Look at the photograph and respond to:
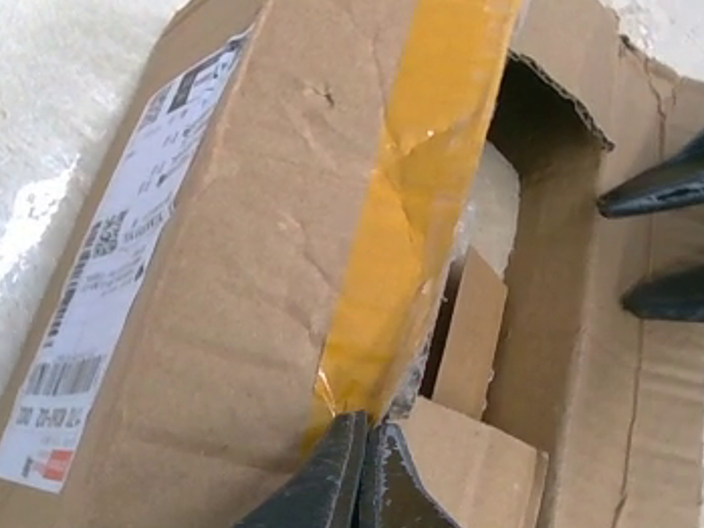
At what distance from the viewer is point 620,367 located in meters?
0.218

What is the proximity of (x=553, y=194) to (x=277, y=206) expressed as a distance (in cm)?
12.0

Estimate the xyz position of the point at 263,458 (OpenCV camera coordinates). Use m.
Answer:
(-0.016, 0.035, 0.141)

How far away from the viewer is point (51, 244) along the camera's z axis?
0.283 m

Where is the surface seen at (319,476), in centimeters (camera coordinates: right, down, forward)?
(-0.4, 3.0, 10.9)

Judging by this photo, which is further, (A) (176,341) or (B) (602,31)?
(B) (602,31)

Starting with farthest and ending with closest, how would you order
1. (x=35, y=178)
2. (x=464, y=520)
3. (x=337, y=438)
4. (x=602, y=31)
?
(x=35, y=178)
(x=602, y=31)
(x=464, y=520)
(x=337, y=438)

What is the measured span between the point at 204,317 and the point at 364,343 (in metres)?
0.030

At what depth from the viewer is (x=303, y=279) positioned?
0.153 m

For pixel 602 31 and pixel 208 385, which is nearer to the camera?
pixel 208 385

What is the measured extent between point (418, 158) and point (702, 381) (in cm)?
12.6

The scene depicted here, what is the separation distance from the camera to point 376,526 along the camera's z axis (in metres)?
0.090

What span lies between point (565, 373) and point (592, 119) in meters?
0.074

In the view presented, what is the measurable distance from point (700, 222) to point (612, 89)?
0.052m

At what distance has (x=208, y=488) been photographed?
0.137 metres

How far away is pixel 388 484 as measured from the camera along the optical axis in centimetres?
10.5

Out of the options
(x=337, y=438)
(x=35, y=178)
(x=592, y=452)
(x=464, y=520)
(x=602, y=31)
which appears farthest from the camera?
(x=35, y=178)

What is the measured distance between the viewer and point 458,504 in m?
0.177

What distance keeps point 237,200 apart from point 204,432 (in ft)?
0.149

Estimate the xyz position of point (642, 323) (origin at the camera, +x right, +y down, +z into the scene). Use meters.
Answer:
(0.086, 0.018, 0.226)

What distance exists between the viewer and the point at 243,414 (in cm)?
14.2

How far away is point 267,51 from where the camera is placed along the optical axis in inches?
6.72

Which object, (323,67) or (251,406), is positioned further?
(323,67)
